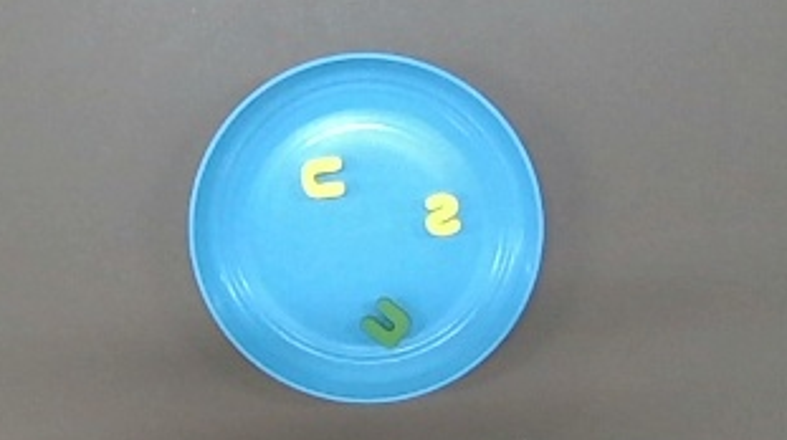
The physical width of the blue plate comes out to 19.6 cm.
